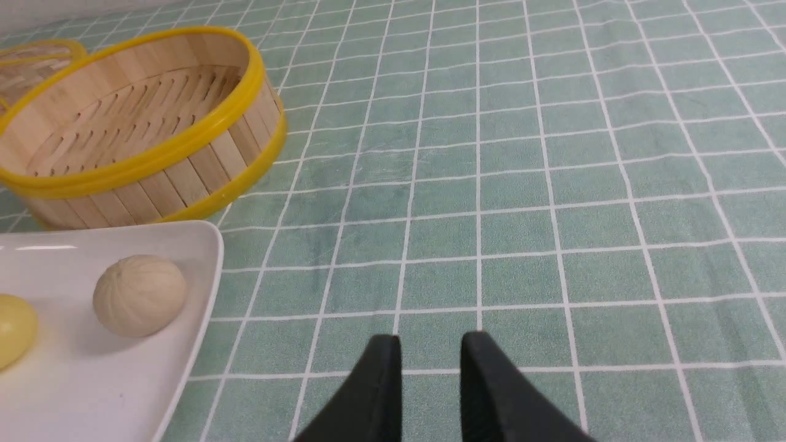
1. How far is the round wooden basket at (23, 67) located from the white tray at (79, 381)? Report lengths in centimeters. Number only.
47.1
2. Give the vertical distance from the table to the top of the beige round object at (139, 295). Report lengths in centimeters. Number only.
4.7
